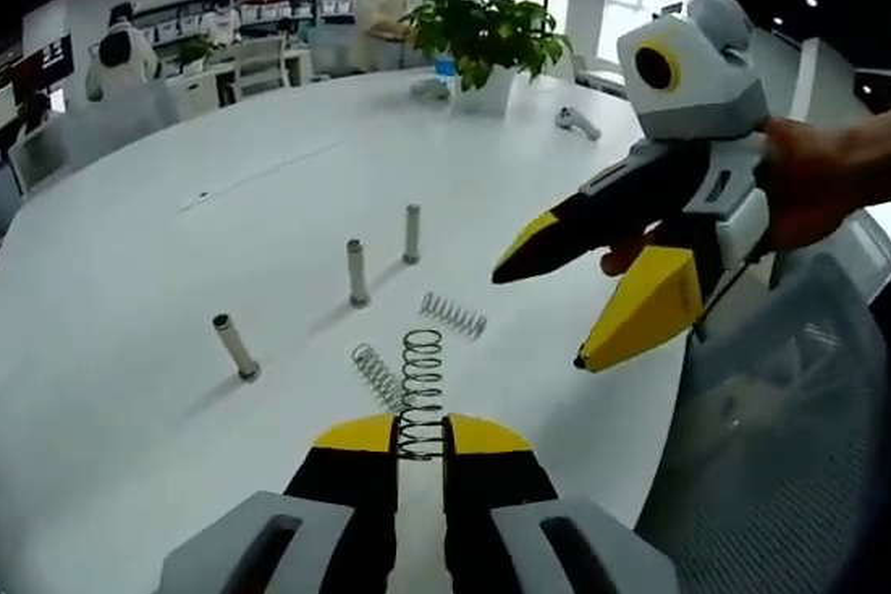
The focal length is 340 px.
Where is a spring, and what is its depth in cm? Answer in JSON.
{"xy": [464, 321], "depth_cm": 26.4}
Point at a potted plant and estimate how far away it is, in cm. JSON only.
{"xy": [494, 38], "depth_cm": 62.1}
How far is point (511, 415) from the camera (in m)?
0.202
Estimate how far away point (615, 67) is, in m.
3.919
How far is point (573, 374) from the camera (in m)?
0.226
